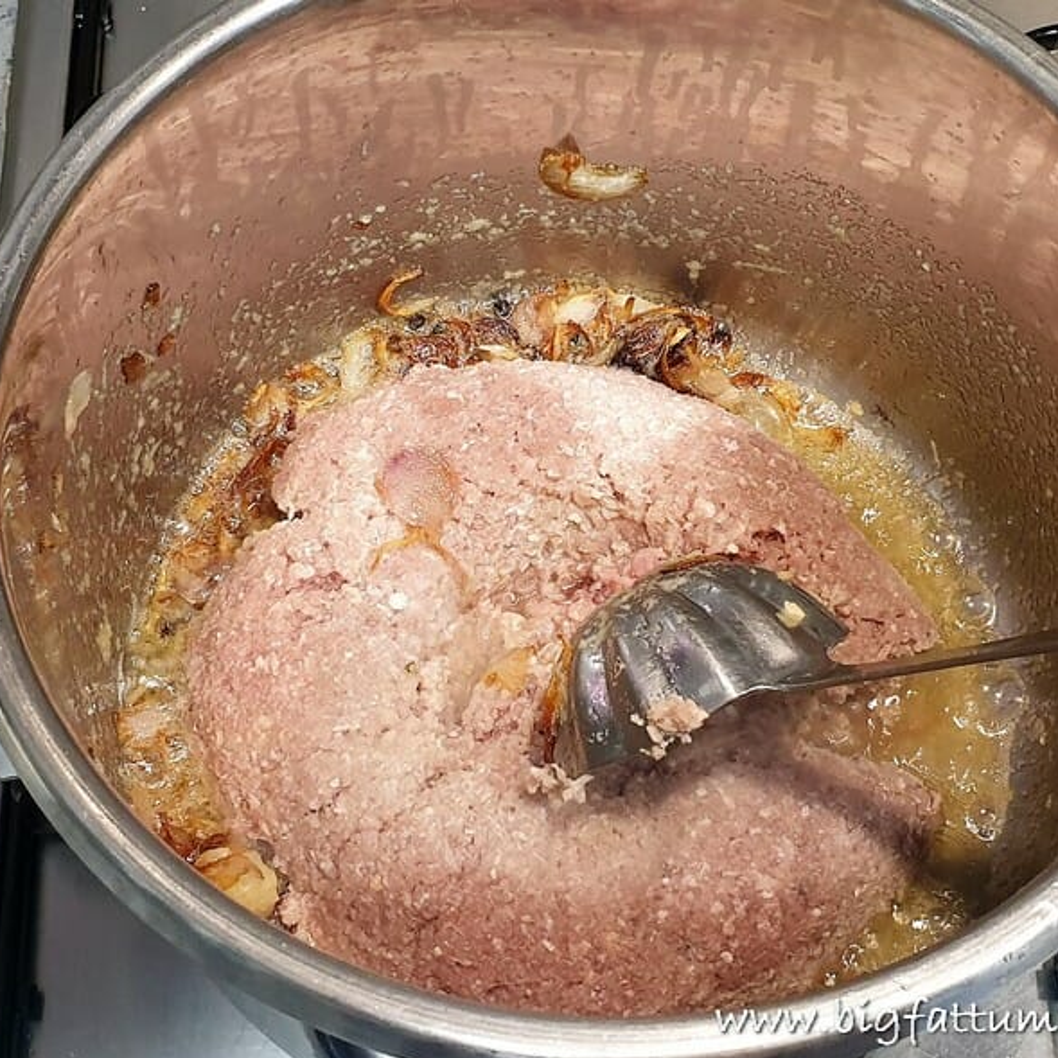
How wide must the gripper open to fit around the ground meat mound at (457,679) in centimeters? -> 14.0
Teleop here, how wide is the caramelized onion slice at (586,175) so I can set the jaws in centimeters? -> 1.2
